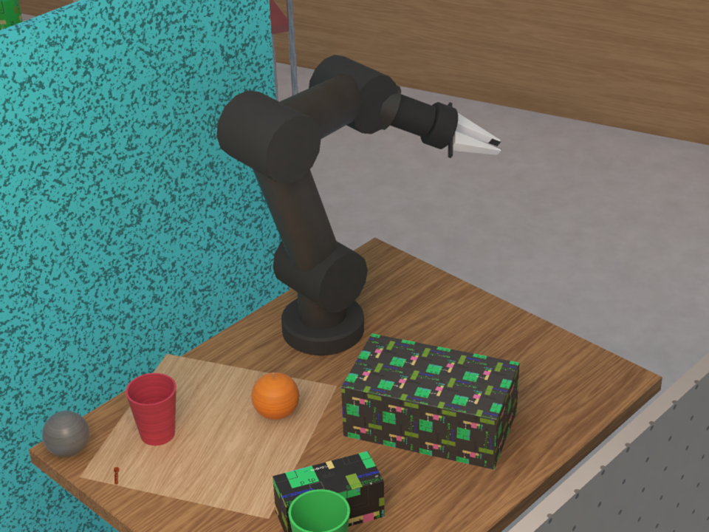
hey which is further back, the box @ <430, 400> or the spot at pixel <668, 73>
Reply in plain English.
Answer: For the box @ <430, 400> versus the spot at pixel <668, 73>, the deeper object is the spot at pixel <668, 73>.
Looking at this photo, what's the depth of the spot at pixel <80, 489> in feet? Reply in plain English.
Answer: The distance between the lens and the spot at pixel <80, 489> is 5.9 ft.
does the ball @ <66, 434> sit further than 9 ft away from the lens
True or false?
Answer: False.
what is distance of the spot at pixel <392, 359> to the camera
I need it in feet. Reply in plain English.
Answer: Seen from the camera, the spot at pixel <392, 359> lies at a depth of 6.1 ft.
